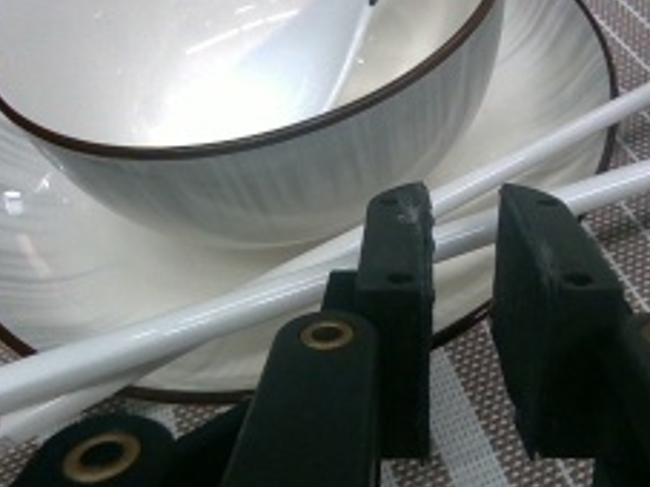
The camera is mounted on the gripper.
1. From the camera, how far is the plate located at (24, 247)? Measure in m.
Approximately 0.17 m.
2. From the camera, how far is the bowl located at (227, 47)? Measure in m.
Approximately 0.18 m.
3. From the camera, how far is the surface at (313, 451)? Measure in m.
Approximately 0.06 m.
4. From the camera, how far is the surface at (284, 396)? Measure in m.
Approximately 0.06 m.
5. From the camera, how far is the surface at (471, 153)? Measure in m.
Approximately 0.18 m.
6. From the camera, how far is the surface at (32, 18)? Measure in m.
Approximately 0.15 m.
